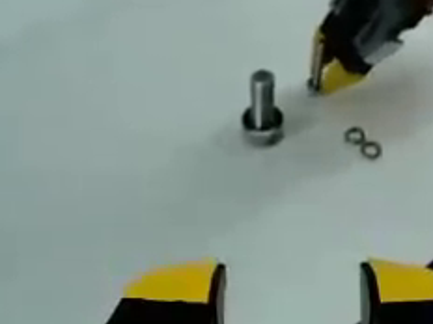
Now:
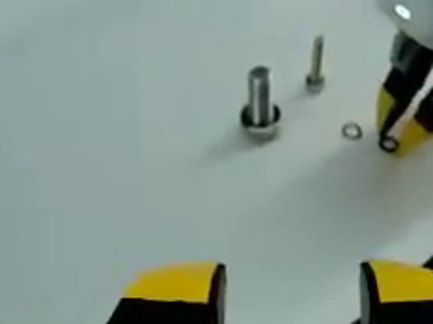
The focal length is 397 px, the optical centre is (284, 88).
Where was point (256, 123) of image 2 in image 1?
[258, 127]
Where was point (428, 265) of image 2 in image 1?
[429, 266]
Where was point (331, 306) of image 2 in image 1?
[331, 310]
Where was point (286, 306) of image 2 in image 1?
[287, 309]
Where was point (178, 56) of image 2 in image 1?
[179, 58]
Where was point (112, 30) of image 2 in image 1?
[114, 31]
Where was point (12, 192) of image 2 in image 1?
[11, 193]
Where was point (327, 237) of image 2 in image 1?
[329, 240]
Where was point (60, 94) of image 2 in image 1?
[61, 94]
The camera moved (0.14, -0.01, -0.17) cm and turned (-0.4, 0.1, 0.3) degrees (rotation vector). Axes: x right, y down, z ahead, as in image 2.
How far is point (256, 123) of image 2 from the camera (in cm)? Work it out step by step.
Same point in image 1: (258, 127)
Lens distortion: small
Corrected for the turn = (258, 127) rotated by (0.4, -0.1, -0.3) degrees = (258, 124)
Shift in x = 258 - 256 = 2 px, too small to triangulate
Depth ~ 33.7 cm
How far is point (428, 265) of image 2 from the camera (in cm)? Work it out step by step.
Same point in image 1: (429, 266)
Lens distortion: too large to triangulate
Depth ~ 26.7 cm
